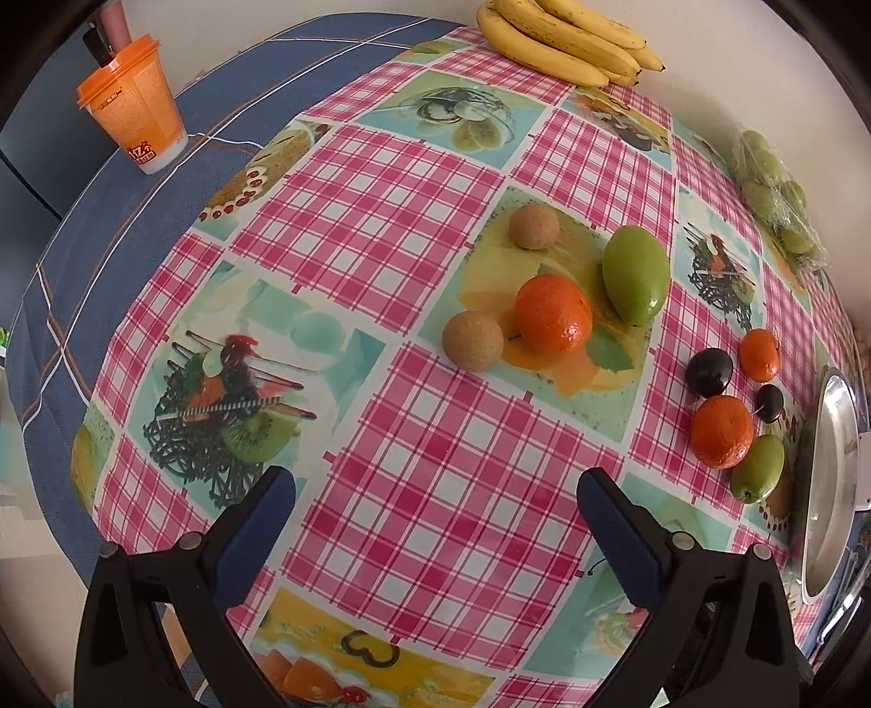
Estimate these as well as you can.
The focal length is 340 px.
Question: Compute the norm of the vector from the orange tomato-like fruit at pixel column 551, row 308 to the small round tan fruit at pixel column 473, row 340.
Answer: around 0.035 m

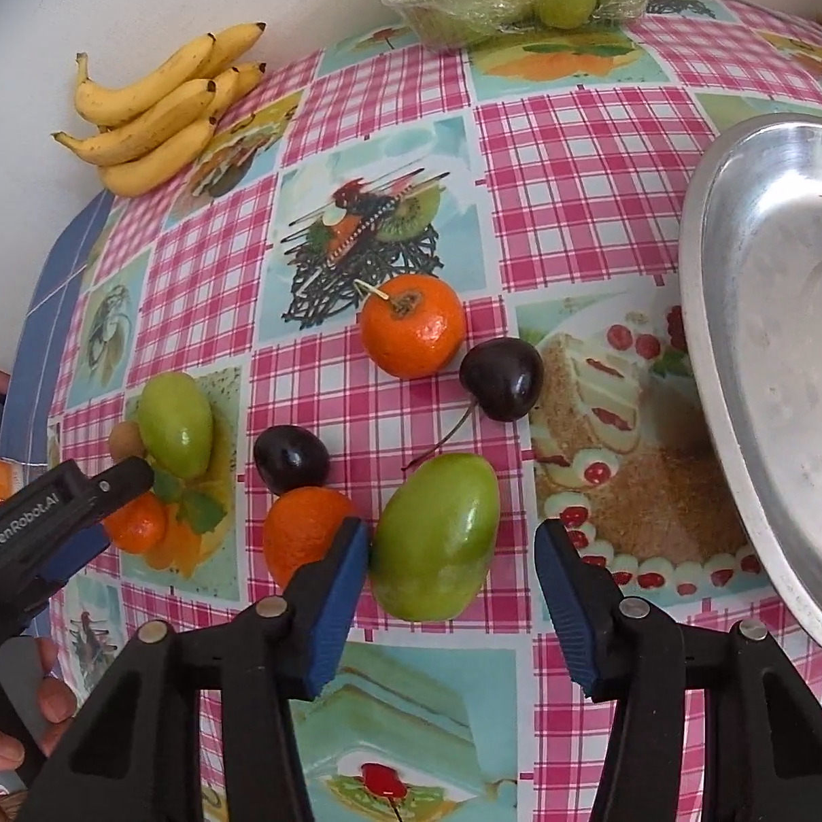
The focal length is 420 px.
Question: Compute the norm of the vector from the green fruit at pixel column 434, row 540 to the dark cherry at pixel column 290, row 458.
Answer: around 0.065 m

